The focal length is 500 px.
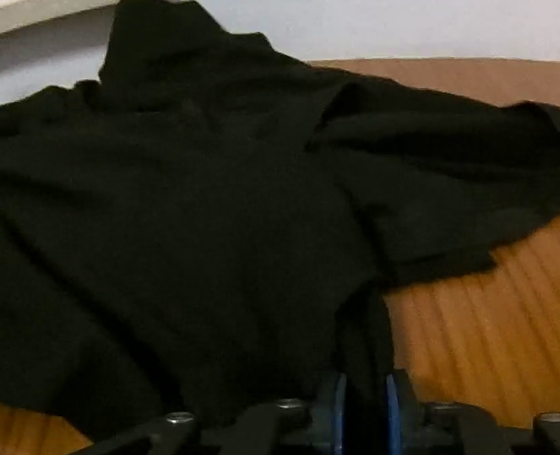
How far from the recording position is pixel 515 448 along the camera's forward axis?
0.07 m

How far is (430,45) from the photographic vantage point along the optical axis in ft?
1.71

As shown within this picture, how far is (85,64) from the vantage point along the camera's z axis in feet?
1.67

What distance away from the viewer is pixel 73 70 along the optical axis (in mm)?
511

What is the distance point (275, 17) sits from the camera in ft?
1.74

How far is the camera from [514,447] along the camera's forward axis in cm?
7.4

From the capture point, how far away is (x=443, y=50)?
1.714ft

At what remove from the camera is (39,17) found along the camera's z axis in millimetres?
464

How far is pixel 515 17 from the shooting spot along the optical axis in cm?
48.6
